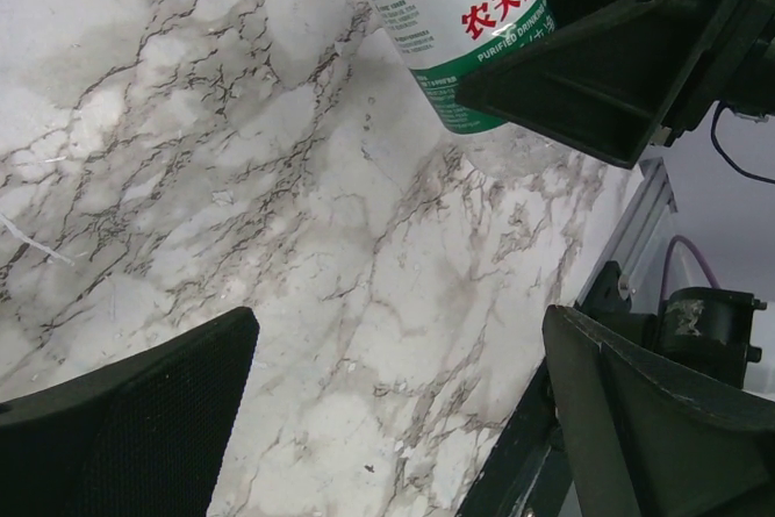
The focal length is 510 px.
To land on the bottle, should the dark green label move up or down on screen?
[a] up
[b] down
a
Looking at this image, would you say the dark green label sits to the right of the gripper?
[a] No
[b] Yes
b
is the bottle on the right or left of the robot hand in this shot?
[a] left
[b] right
b
